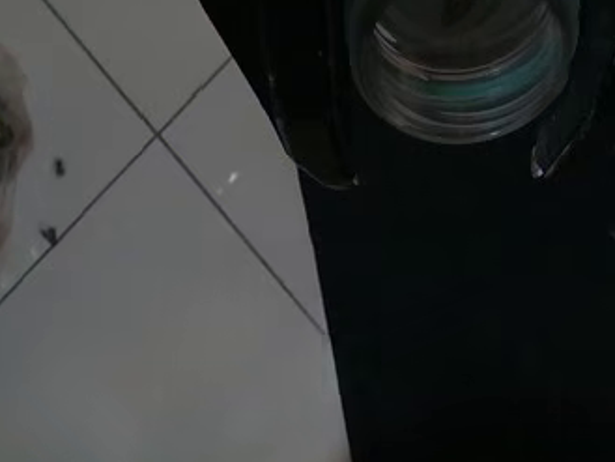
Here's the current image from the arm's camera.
Depth estimate for pixel (285,388), please.
75.5 centimeters
Say which is more distant from the camera: pixel (578,85) or pixel (36,307).
Pixel (36,307)
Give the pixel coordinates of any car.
Not in this picture
In this picture, how far from the camera is the floor tiles at (66,360)?
84.3 centimeters
